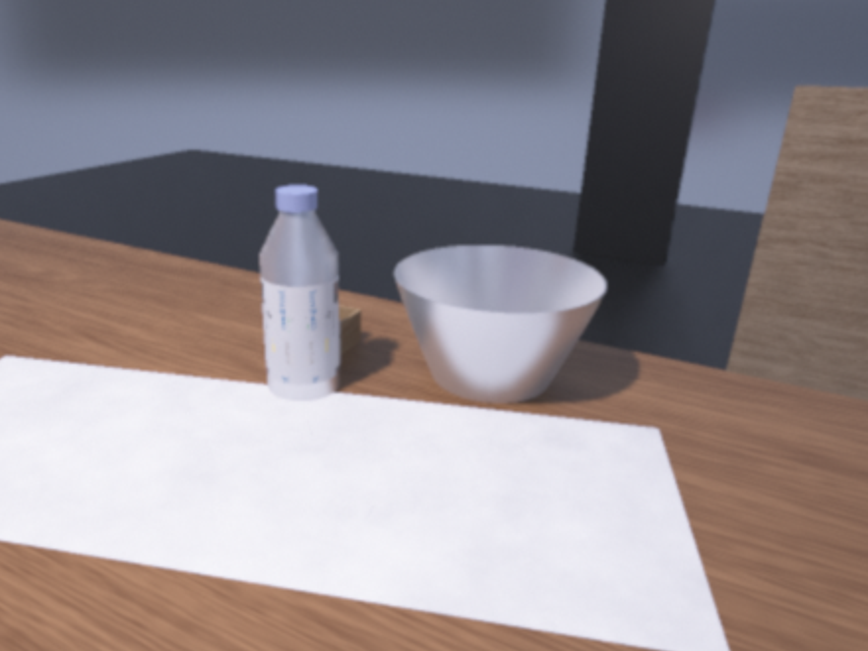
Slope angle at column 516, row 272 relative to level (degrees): 71°
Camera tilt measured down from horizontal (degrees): 23°
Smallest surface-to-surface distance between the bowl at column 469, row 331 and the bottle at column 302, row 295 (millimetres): 46mm
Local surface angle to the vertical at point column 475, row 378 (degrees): 22°
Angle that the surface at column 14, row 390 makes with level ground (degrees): 0°
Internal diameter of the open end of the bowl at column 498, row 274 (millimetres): 167mm
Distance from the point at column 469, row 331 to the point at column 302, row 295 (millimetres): 127mm
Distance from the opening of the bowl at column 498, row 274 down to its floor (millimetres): 89mm
